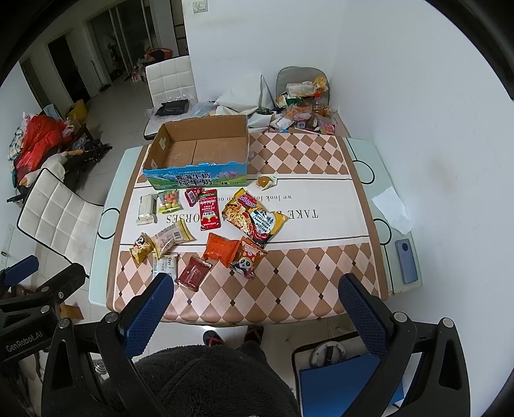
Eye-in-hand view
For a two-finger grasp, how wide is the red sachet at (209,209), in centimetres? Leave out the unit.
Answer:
6.4
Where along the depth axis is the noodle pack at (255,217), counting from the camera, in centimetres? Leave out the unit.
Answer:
59.0
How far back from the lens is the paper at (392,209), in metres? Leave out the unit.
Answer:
0.645
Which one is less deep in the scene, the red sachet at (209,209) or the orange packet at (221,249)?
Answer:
orange packet
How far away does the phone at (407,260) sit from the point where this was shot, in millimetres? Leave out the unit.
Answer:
556
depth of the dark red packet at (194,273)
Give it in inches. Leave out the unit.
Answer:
21.0
